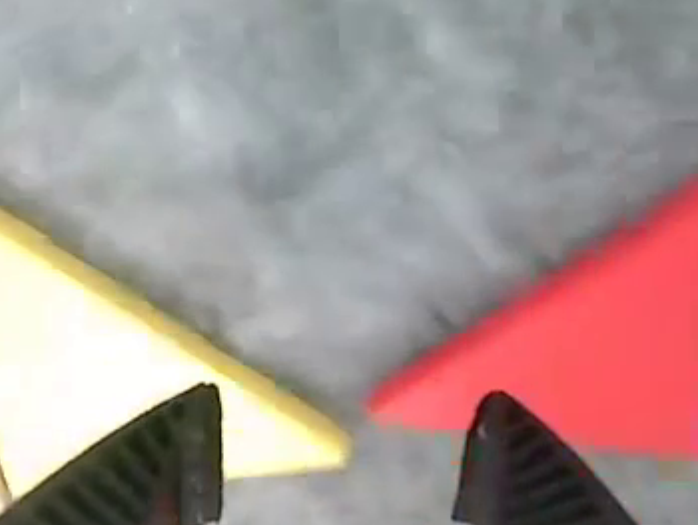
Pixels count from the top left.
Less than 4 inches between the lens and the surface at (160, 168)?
No

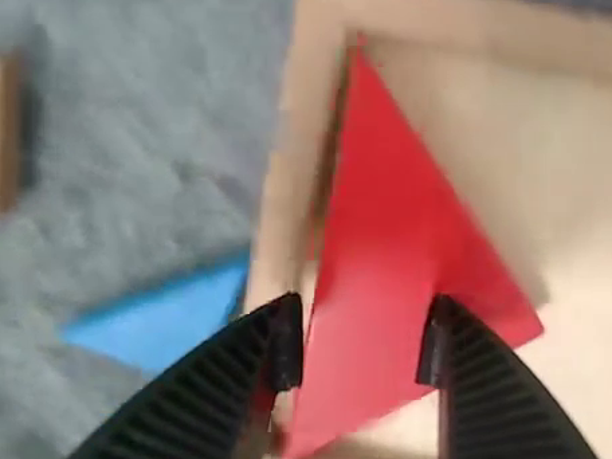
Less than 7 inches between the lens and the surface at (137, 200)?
Yes

